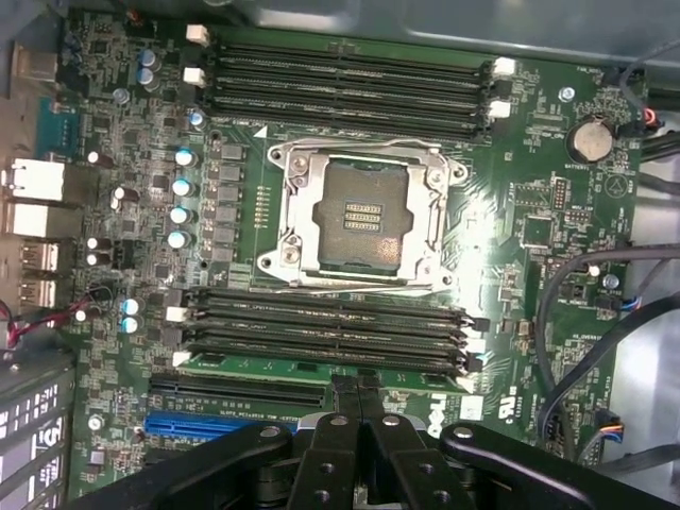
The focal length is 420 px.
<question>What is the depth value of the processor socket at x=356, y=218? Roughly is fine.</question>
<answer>Approximately 214 mm.</answer>
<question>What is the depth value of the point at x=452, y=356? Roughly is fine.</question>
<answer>Approximately 215 mm.</answer>
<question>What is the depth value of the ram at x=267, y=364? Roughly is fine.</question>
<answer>Approximately 203 mm.</answer>
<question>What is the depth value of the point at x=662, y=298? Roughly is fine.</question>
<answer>Approximately 222 mm.</answer>
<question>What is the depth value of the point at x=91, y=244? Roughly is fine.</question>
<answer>Approximately 204 mm.</answer>
